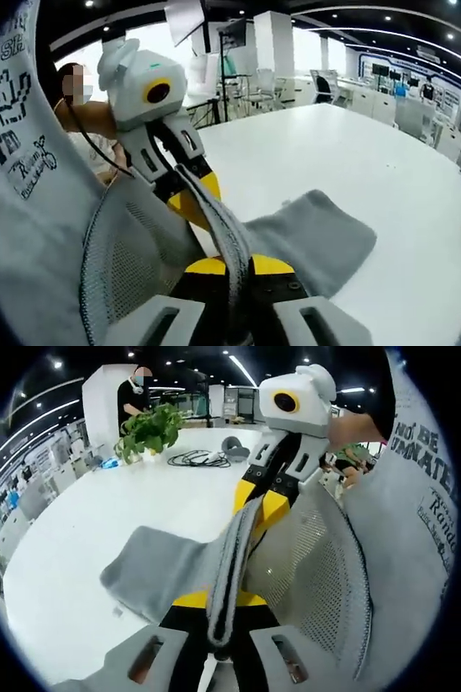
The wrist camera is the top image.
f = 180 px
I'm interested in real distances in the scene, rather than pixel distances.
pixel column 286, row 78 ↔ pixel column 245, row 30 distance ... 2532 mm
measured depth of the table at pixel column 353, row 156 ... 490 mm
the towel at pixel column 319, row 236 range from camera ... 261 mm
depth at pixel column 177, row 76 ... 134 mm
